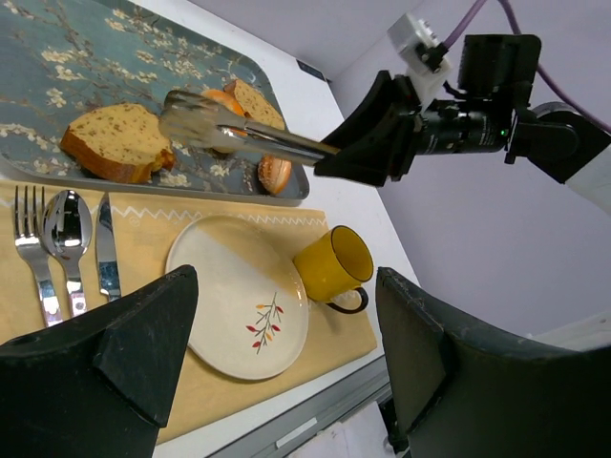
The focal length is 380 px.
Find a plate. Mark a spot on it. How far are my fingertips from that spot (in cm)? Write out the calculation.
Where the fingertips would meet: at (284, 274), depth ≈ 14.9 cm
Plate: at (249, 331), depth ≈ 43.4 cm
Forward = object depth − fingertip depth = 43.4 − 14.9 = 28.5 cm
Right of the fingertips ≈ -5.1 cm
Down from the fingertips ≈ 9.8 cm
Total distance = √(forward² + right² + down²) = √(28.5² + (-5.1)² + 9.8²) = 30.6 cm
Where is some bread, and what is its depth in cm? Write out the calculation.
Pixel: (115, 140)
Edges: (97, 109), (134, 182)
Apparent span = √((134 − 97)² + (182 − 109)²) = 82 px
Actual span ≈ 8.9 cm
Distance from the camera = focal length × actual span / apparent span = 380 × 8.9 / 82 = 41.2 cm
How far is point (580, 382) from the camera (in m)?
0.046
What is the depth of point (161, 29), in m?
0.570
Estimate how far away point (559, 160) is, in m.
0.365
